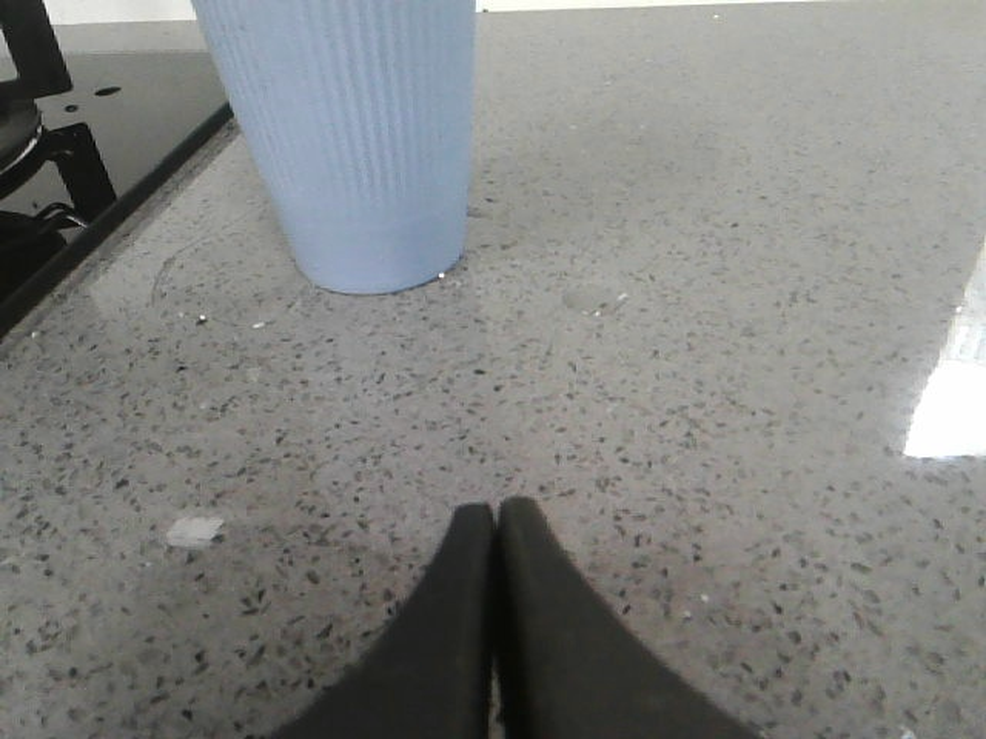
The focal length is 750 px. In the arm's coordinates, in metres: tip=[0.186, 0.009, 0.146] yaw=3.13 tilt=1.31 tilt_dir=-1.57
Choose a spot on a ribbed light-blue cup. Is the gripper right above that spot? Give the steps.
Ribbed light-blue cup: pixel (355, 139)
Spot straight below the gripper: (516, 666)
Error right in the picture ≈ -0.033 m
Error up in the picture ≈ 0.116 m
Picture right, in the arm's axes = (cos(yaw), sin(yaw)) = (cos(3.13), sin(3.13)) = (-1.000, 0.012)
Picture up, in the arm's axes = (-sin(yaw), cos(yaw)) = (-0.012, -1.000)
Move = error right × picture right + error up × picture up = -0.033 × (-1.000, 0.012) + 0.116 × (-0.012, -1.000) = (0.032, -0.116) m
Target = tip + move = (0.186, 0.009) + (0.032, -0.116) = (0.218, -0.107) m
Distance to move = √(0.032² + (-0.116)²) = 0.120 m
Lined up (within 0.02 m)? 0.120 ≥ 0.02, so no
